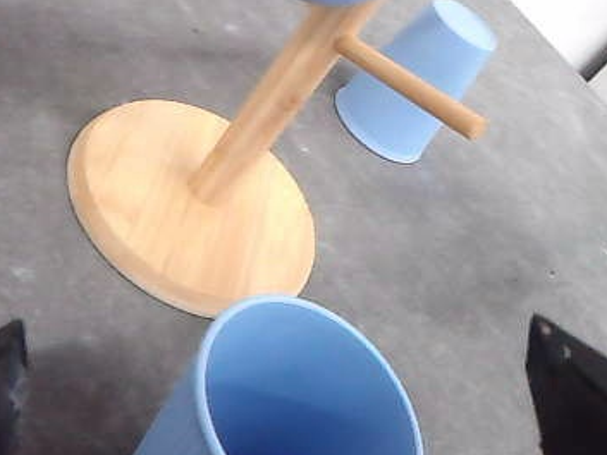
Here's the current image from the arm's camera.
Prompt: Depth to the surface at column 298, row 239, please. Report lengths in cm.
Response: 46.6 cm.

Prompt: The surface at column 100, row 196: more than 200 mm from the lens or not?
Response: Yes.

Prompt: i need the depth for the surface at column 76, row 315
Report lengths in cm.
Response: 36.2 cm.

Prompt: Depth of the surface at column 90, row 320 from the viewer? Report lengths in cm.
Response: 36.4 cm.

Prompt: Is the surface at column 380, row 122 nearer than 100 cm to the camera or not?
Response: Yes.

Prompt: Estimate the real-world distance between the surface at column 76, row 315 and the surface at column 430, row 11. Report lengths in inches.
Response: 13.7 in.

